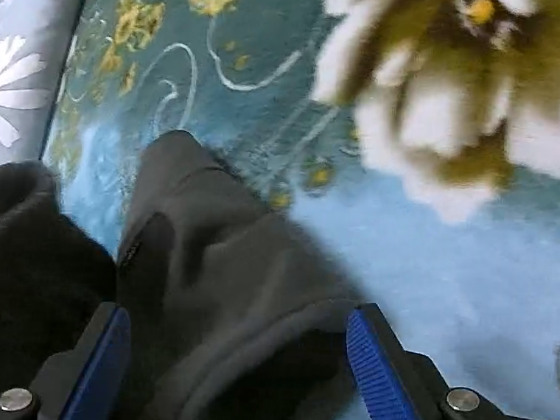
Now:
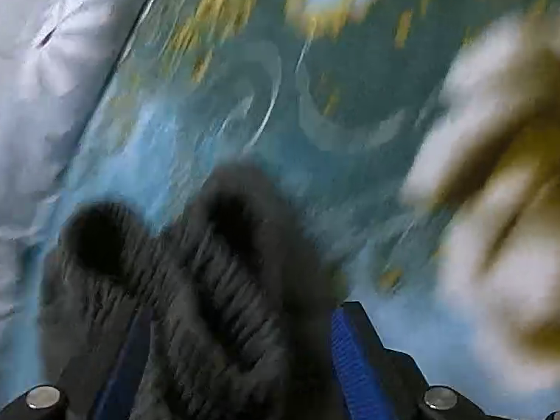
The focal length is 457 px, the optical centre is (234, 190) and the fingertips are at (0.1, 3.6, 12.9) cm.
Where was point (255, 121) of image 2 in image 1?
[182, 101]
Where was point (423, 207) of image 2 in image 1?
[330, 110]
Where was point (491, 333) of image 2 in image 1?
[418, 178]
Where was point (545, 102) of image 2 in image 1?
out of view
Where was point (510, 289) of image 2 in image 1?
[420, 138]
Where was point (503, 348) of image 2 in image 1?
[433, 187]
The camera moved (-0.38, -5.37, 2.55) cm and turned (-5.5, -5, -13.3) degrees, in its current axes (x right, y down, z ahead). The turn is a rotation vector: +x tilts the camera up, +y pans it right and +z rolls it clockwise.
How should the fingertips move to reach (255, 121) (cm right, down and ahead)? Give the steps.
Same point in image 1: (182, 101)
Lens distortion: small
Without the rotation = (182, 101) rotated by (5.5, 5, 13.3) degrees = (248, 50)
Disparity in y = 50 - 121 = -71 px
Pixels from centre = 50 - 190 = -140 px
Depth = (focal length × move down - pixels from centre × move ahead) / disparity = (457 × (-5.37) - (-140) × 2.55) / (-71) = (-2454.09 - (-357)) / (-71) = -2097.09 / (-71) = 29.5 cm
Right of the camera = (x - centre x) × depth / focal length = (255 - 234) × 29.5 / 457 = 1.4 cm
Down from the camera = (y - centre y) × depth / focal length = (121 - 190) × 29.5 / 457 = -4.5 cm
Offset = (right, down, depth) - fingertips = (1.4, -4.5, 29.5) - (0.1, 3.6, 12.9) = (1.3, -8.1, 16.6) cm
Between the fingers? no
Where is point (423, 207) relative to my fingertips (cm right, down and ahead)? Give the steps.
Same point in image 1: (330, 110)
Lens distortion: significant, but it mostly cancels in the depth
Without the rotation = (330, 110) rotated by (5.5, 5, 13.3) degrees = (396, 92)
Disparity in y = 92 - 207 = -115 px
Pixels from centre = 92 - 190 = -98 px
Depth = (focal length × move down - pixels from centre × move ahead) / disparity = (457 × (-5.37) - (-98) × 2.55) / (-115) = (-2454.09 - (-249.9)) / (-115) = -2204.19 / (-115) = 19.2 cm
Right of the camera ≈ 8.4 cm
Down from the camera ≈ 0.7 cm
Offset = (right, down, depth) - fingertips = (8.4, 0.7, 19.2) - (0.1, 3.6, 12.9) = (8.3, -2.9, 6.3) cm
Between the fingers? no
